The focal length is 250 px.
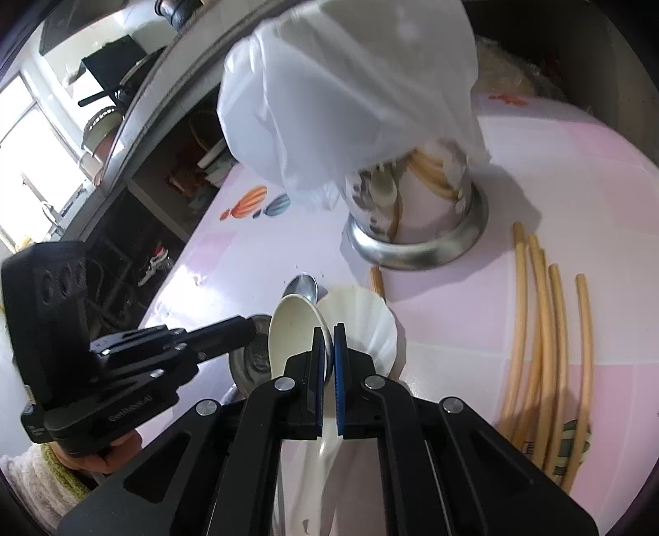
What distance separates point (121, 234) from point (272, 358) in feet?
5.02

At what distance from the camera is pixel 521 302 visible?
0.369 feet

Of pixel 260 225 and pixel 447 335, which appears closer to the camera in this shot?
pixel 447 335

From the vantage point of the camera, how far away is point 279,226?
0.27 metres

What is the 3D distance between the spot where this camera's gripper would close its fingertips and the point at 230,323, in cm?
6.5

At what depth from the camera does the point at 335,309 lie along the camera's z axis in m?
0.15

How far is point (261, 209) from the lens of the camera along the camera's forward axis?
0.32m

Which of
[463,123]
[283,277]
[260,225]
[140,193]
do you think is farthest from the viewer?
[140,193]

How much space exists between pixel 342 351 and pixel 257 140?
0.321ft

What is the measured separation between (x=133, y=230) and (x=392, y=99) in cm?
165.4

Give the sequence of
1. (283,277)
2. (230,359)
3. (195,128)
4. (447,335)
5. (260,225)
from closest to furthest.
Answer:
(447,335), (230,359), (283,277), (260,225), (195,128)

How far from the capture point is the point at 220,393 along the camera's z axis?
178 mm

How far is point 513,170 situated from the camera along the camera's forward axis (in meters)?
0.17

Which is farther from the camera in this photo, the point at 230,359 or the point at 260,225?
the point at 260,225

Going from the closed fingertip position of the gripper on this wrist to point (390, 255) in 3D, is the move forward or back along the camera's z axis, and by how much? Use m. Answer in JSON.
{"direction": "forward", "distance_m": 0.045}

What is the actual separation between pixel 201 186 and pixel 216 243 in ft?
2.11

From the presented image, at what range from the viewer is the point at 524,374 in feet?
0.30

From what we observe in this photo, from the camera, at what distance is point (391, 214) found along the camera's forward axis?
15.2cm

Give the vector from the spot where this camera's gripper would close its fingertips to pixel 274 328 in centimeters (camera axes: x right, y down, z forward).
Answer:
(-3.2, -0.3, 1.6)

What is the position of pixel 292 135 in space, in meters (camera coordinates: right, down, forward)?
(-0.014, -0.057, 0.094)

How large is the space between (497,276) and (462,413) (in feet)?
0.34

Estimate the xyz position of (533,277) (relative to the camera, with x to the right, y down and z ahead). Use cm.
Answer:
(12.5, 0.3, 11.6)

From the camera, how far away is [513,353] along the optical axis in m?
0.10

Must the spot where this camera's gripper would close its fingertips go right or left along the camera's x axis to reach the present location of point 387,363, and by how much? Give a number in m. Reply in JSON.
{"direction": "right", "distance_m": 0.030}

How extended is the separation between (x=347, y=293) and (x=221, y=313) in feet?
0.48

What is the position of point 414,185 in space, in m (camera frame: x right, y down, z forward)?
(0.049, -0.049, 0.131)
